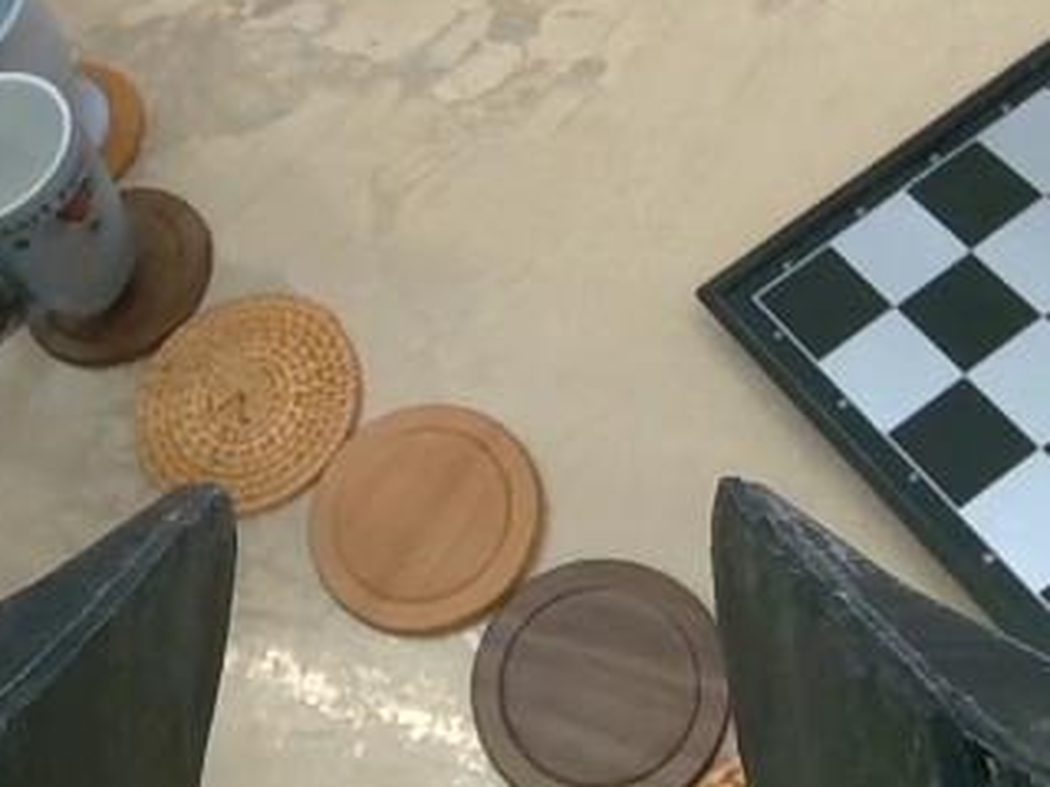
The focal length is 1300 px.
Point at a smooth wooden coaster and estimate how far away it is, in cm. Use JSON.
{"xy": [426, 508], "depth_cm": 48.7}
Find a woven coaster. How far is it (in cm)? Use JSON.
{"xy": [248, 400], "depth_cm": 52.8}
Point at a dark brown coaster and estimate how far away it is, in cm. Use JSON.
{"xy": [600, 683], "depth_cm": 44.4}
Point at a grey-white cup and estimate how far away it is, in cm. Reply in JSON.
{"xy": [1, 172], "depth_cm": 50.4}
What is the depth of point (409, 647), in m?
0.471
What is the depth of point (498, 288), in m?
0.532
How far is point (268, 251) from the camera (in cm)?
56.7
